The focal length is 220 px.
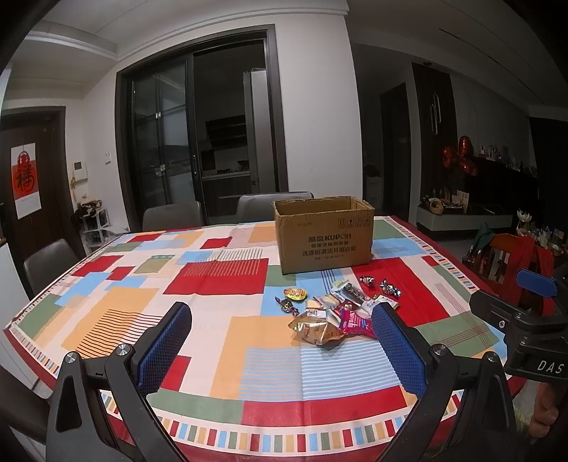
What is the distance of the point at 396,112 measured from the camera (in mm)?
2546

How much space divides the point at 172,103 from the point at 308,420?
2.142m

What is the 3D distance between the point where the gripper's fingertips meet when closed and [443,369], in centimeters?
9.9

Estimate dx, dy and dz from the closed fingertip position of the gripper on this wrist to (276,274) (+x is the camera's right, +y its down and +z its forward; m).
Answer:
(-0.011, 0.046, 0.405)

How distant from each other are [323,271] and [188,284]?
343 millimetres

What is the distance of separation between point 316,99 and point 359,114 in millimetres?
349

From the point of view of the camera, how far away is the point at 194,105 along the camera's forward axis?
1462mm

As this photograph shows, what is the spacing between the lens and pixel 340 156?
153.8 centimetres

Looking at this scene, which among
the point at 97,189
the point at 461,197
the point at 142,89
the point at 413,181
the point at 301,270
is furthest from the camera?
the point at 413,181

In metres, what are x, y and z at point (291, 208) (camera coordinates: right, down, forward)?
(0.029, -0.092, 0.610)

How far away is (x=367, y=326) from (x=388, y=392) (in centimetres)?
11.7

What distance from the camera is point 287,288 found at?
1.568 feet

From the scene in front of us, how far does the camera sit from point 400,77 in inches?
80.81

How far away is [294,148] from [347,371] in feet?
5.062

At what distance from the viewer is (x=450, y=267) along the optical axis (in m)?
0.466

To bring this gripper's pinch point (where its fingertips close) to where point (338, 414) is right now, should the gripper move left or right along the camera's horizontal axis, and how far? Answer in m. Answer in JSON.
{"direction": "right", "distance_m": 0.071}

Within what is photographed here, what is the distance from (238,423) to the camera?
0.196 meters

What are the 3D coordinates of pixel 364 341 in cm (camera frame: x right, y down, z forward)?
(13.6, 16.2, 31.1)

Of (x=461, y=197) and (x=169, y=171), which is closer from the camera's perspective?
(x=169, y=171)

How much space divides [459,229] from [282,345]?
112.67 inches

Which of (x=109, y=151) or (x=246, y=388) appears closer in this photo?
(x=246, y=388)

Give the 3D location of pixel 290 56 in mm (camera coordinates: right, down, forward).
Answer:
(69, -1422, 1229)

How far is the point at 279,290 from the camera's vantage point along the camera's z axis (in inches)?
18.52

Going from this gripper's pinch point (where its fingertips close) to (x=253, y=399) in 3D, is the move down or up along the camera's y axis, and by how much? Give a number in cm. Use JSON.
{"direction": "down", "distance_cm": 17.3}

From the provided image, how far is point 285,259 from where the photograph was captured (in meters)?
0.512

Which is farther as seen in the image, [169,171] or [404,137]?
[404,137]

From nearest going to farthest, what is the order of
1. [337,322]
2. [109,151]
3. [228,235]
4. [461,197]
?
[337,322] → [228,235] → [109,151] → [461,197]
